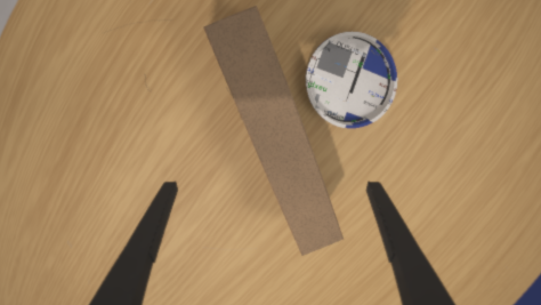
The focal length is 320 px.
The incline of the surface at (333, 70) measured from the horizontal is 0 degrees.
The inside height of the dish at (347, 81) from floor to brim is 0.7 cm.
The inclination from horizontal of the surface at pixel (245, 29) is 0 degrees.
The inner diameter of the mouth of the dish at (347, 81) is 5.1 cm.
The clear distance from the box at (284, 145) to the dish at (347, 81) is 1.2 cm.
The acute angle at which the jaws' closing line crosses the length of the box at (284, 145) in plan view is 68 degrees.
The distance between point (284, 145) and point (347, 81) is 6.3 cm.
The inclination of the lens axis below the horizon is 72 degrees.
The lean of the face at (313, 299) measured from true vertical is 90 degrees.
